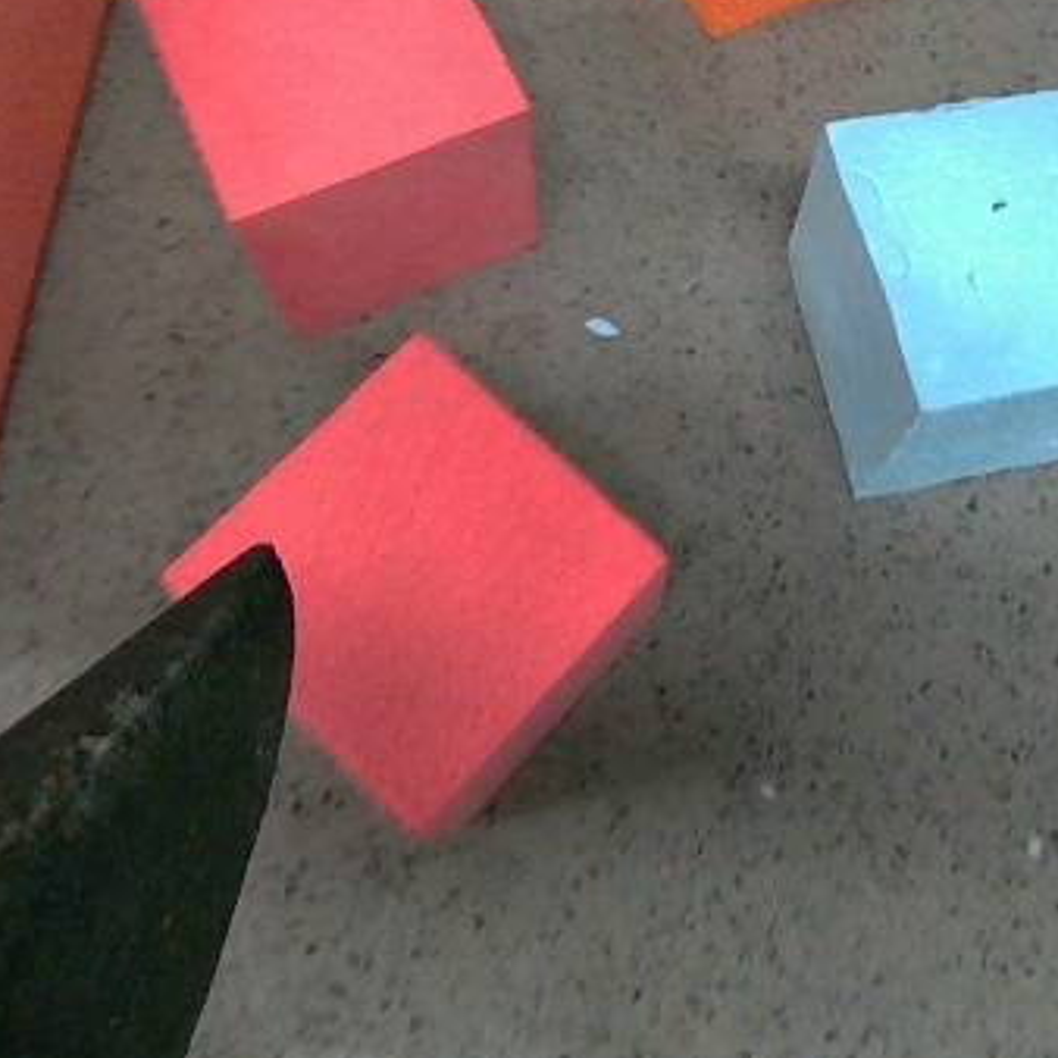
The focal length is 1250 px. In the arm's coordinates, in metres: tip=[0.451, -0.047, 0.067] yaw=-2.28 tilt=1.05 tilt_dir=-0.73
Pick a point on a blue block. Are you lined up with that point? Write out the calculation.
Blue block: at (993, 298)
Where the gripper would land if lowered straight down: (686, 885)
Offset right in the picture: about 0.051 m
Offset up in the picture: about 0.091 m
Picture right, in the arm's axes = (cos(yaw), sin(yaw)) = (cos(-2.28), sin(-2.28)) = (-0.651, -0.759)
Picture up, in the arm's axes = (-sin(yaw), cos(yaw)) = (0.759, -0.651)
Move = offset right * picture right + offset up * picture up = 0.051 * (-0.651, -0.759) + 0.091 * (0.759, -0.651) = (0.036, -0.098) m
Target = tip + move = (0.451, -0.047) + (0.036, -0.098) = (0.487, -0.145) m
Length of the move = sqrt(0.036^2 + (-0.098)^2) = 0.104 m
Lined up (within 0.02 m)? 0.104 >= 0.02, so no
